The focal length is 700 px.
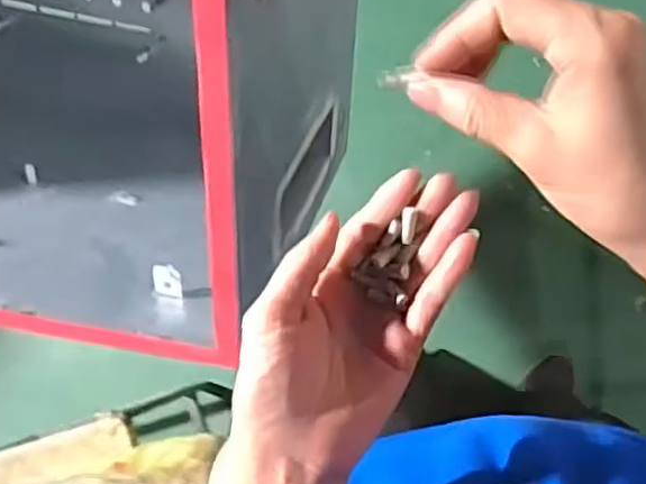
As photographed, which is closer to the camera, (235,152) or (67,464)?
(235,152)

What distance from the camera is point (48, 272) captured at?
0.596 m

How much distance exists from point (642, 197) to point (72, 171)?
0.758 meters

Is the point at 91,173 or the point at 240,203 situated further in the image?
the point at 91,173

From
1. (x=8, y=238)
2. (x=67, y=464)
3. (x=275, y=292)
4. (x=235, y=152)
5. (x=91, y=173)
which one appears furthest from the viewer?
(x=67, y=464)

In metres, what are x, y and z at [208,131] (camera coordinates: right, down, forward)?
(-0.056, -0.058, 0.397)

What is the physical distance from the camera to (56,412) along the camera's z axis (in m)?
1.574

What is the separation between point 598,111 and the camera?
0.232m

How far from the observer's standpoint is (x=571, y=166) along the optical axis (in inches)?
9.62

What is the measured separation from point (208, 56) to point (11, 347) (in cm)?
134.6

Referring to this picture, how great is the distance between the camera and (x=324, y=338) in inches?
13.06

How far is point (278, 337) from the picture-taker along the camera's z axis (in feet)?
1.033

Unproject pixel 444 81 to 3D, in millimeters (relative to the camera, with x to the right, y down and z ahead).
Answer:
(48, -62, 267)

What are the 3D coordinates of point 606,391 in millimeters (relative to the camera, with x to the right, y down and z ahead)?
(510, 270, 1188)

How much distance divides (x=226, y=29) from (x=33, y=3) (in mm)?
463

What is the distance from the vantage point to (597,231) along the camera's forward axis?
0.254 metres

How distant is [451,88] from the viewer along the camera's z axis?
10.44 inches

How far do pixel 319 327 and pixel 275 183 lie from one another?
18.2cm

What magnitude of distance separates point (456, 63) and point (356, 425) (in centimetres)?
16.2

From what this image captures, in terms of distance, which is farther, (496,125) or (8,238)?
(8,238)

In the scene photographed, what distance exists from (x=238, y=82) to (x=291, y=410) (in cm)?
17.5

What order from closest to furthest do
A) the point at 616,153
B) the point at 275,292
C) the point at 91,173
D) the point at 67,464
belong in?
the point at 616,153 < the point at 275,292 < the point at 91,173 < the point at 67,464

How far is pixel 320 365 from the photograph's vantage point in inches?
12.83
